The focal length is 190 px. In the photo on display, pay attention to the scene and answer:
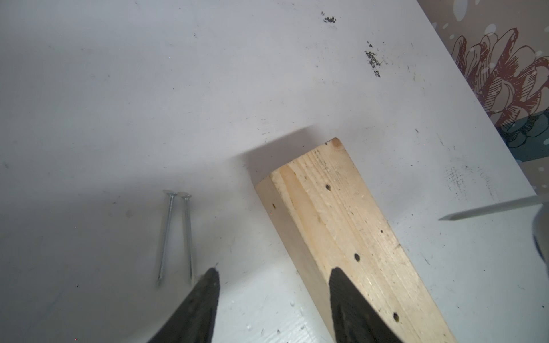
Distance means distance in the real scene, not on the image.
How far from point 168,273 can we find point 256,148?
11.5cm

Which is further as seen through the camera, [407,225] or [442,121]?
[442,121]

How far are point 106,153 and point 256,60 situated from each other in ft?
0.547

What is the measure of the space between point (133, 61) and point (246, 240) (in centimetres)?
17.4

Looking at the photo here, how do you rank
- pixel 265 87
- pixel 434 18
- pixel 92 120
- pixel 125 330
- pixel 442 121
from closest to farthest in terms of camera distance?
1. pixel 125 330
2. pixel 92 120
3. pixel 265 87
4. pixel 442 121
5. pixel 434 18

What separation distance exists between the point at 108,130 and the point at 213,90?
9.0 centimetres

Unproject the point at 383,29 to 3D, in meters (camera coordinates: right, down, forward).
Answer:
(0.205, -0.240, 0.357)

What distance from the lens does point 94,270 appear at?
119mm

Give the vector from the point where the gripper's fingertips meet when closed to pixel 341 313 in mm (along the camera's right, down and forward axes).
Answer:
(29, 8, -14)

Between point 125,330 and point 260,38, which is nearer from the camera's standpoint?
point 125,330

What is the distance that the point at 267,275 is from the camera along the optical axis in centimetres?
15.4

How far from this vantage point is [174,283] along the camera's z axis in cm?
13.1

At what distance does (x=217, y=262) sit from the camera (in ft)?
0.474

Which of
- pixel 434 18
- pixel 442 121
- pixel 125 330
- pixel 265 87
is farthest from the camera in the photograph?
pixel 434 18

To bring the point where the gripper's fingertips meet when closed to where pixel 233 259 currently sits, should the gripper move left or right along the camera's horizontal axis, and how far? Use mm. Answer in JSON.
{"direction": "left", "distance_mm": 31}

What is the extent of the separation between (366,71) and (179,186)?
0.986 ft

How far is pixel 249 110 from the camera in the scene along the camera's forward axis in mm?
196

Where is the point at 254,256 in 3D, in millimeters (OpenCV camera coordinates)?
(-15, 67, 155)

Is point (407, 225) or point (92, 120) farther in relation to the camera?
point (407, 225)

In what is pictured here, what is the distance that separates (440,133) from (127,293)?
0.439 m

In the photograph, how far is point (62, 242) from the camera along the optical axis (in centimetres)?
11.8

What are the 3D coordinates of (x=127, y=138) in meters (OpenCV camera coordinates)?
(-0.112, -0.021, 0.148)

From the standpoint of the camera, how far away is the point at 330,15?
0.999 feet

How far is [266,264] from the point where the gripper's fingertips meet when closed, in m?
0.066

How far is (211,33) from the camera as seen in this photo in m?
0.208

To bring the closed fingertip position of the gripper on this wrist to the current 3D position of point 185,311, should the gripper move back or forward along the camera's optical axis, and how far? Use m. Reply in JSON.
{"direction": "back", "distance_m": 0.027}

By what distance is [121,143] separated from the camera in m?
0.145
